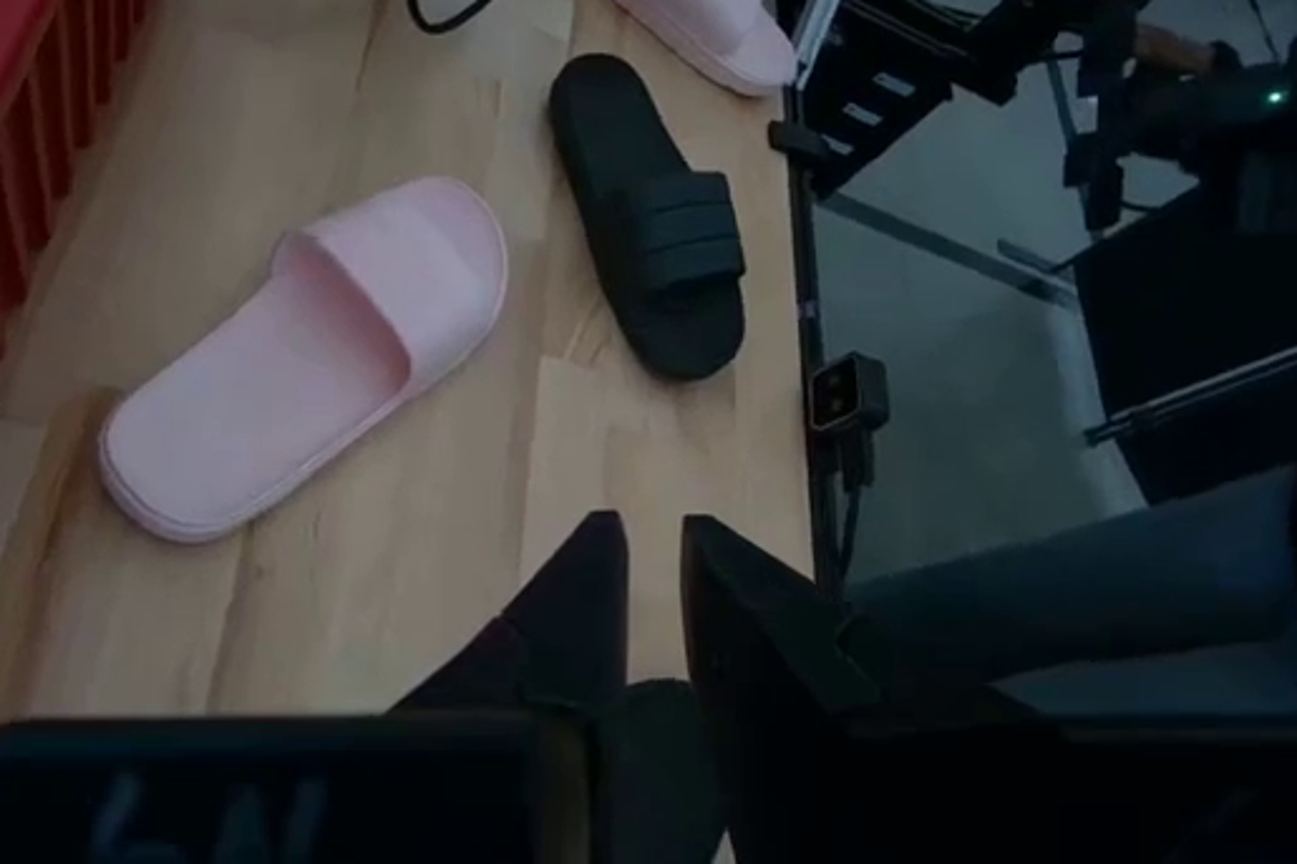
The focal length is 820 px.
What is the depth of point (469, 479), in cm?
44.3
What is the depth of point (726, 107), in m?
0.655
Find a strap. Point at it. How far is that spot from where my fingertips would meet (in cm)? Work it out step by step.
Where the fingertips would meet: pixel (655, 561), depth ≈ 11.0 cm
Strap: pixel (678, 217), depth ≈ 51.1 cm
Forward = object depth − fingertip depth = 51.1 − 11.0 = 40.1 cm
Right of the fingertips ≈ 5.2 cm
Down from the fingertips ≈ -14.5 cm
Straight-line distance = √(forward² + right² + down²) = √(40.1² + 5.2² + (-14.5)²) = 43.0 cm
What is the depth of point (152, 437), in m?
0.348
